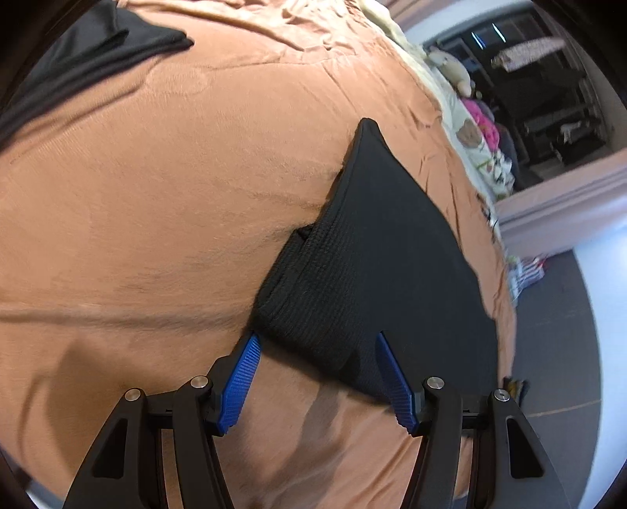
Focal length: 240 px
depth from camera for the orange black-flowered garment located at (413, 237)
not in view

what depth is the point at (154, 342) at
8.8 cm

Estimate depth: the tan fleece blanket located at (156, 219).
10.2 cm

distance camera the small black garment located at (376, 255)
20.2 cm

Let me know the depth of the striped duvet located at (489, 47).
not in the image

Which is more close to camera, the point at (244, 82) or the point at (245, 433)?
the point at (245, 433)

